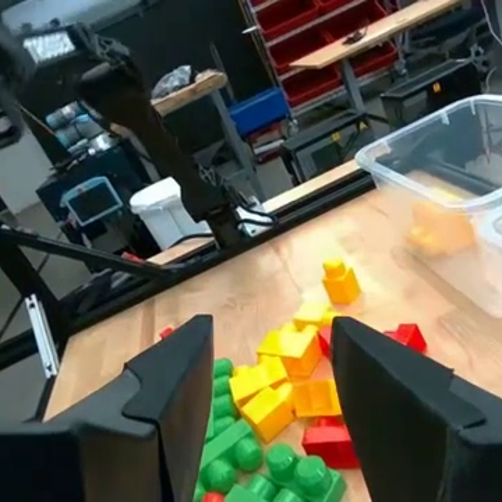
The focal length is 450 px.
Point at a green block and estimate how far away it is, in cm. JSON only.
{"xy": [303, 474], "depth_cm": 36.9}
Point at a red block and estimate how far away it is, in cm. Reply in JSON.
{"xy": [326, 444], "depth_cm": 39.1}
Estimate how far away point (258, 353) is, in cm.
52.8
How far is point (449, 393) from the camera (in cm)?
6.7
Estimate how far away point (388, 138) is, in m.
0.59
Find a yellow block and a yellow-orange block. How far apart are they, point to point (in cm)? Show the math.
Yellow block: pixel (268, 413), depth: about 44.5 cm
Yellow-orange block: pixel (314, 395), depth: about 44.6 cm
Difference in the image plane: about 4.9 cm
Depth difference = 44.6 - 44.5 = 0.1 cm
Distance = sqrt(difference in the image plane^2 + depth difference^2) = sqrt(4.9^2 + 0.1^2) = 4.9 cm
